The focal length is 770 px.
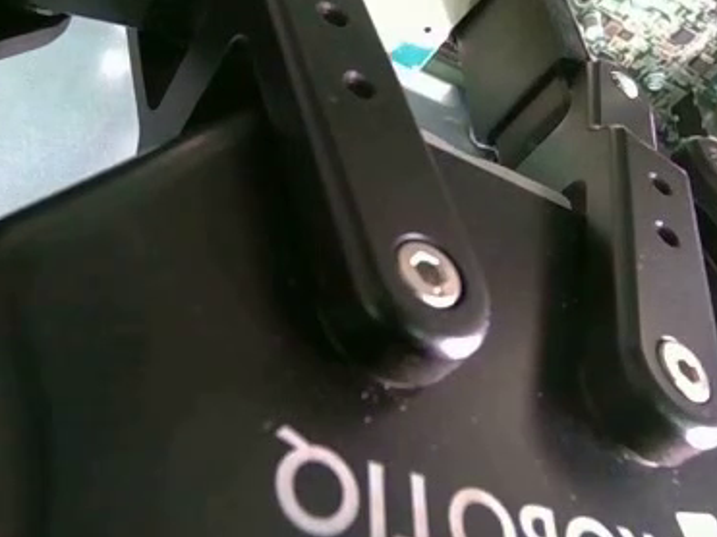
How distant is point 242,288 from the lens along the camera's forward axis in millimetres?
73

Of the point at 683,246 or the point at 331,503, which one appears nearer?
the point at 331,503

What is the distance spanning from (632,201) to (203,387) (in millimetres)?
64

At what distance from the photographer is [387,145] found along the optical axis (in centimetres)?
8.1

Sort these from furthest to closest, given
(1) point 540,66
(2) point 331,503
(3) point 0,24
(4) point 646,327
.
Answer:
(1) point 540,66 > (3) point 0,24 > (4) point 646,327 > (2) point 331,503

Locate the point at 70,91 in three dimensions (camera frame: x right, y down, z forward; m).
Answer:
(-0.082, -0.051, 0.216)

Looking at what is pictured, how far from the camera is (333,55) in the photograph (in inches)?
3.42

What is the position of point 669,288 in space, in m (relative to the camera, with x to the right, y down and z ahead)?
(0.037, 0.002, 0.093)

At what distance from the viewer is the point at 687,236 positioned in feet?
0.338

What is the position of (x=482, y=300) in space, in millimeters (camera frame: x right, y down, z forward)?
(12, 3, 75)

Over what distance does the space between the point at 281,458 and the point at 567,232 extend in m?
0.056

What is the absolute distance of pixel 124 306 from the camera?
0.216 feet

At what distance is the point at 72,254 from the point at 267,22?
38 millimetres

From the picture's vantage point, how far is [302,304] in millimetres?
74

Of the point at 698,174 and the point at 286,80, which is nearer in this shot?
the point at 286,80

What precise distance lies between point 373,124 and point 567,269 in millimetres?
33

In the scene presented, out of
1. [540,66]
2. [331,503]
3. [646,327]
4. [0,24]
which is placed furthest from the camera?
[540,66]

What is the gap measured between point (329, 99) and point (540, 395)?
39 mm

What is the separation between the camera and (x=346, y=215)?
2.87 inches

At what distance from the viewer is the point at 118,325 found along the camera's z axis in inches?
2.54

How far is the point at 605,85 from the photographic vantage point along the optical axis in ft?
0.430

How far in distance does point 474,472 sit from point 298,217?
0.030 meters
